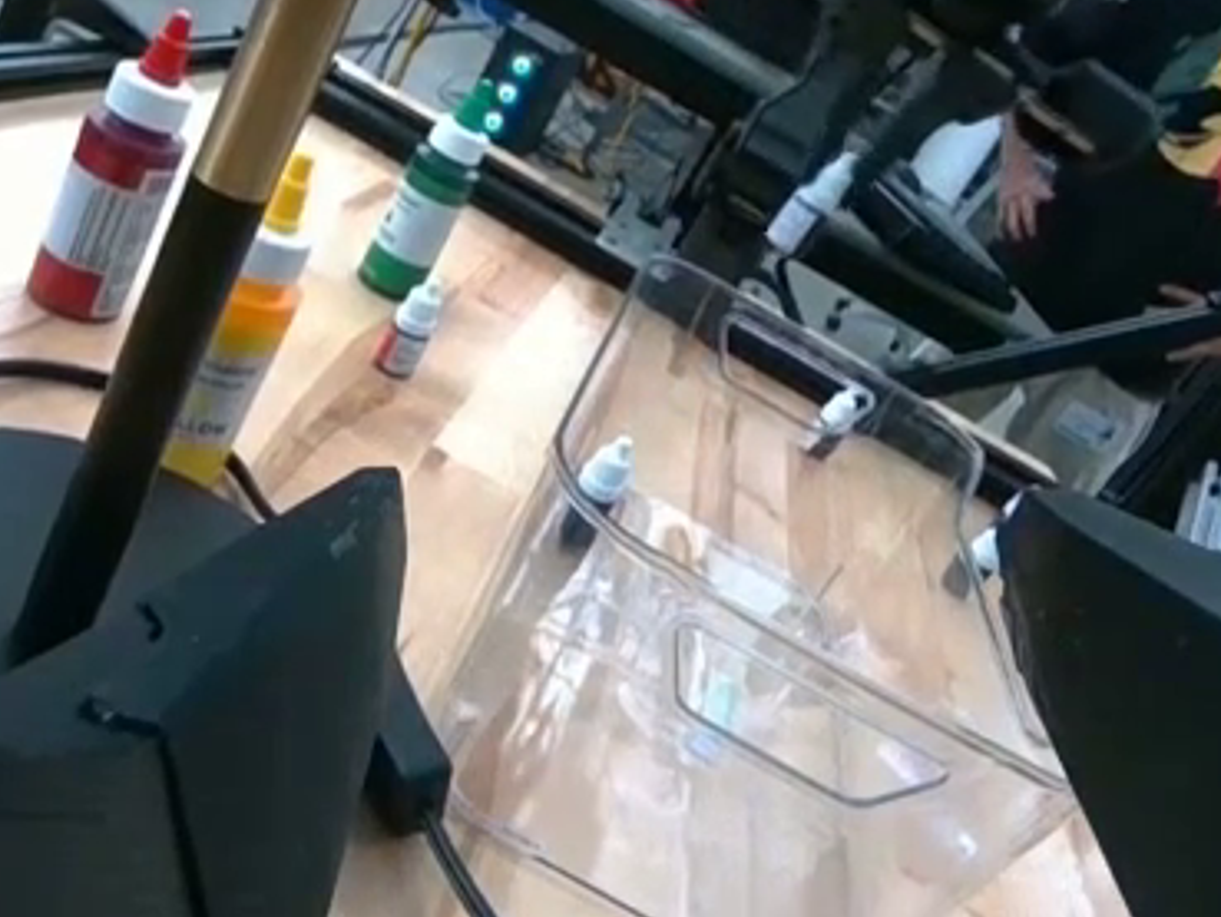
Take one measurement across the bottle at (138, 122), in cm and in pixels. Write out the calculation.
Physical span ~ 12.4 cm
Opposite edges: (71, 315), (178, 12)
Span in pixels = sqrt((178 - 71)**2 + (315 - 12)**2) = 321 px
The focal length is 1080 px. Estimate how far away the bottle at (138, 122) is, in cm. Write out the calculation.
Depth = focal length * physical span / span in pixels = 1080 * 12.4 / 321 = 41.7 cm
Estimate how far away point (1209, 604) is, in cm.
7.7
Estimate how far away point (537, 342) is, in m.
0.622
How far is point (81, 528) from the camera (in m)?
0.219
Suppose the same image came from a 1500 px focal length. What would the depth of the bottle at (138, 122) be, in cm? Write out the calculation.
Depth = focal length * physical span / span in pixels = 1500 * 12.4 / 321 = 57.9 cm
